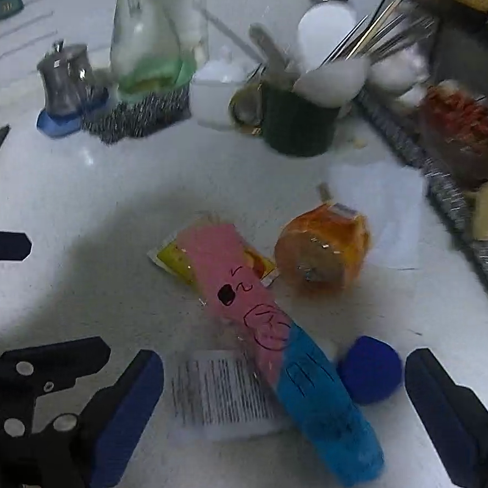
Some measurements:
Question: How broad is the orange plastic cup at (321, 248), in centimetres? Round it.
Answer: 6

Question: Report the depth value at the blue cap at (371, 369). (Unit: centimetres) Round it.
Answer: 21

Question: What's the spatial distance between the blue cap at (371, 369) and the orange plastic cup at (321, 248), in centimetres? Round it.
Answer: 9

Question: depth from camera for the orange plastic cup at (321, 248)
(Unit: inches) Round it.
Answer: 9

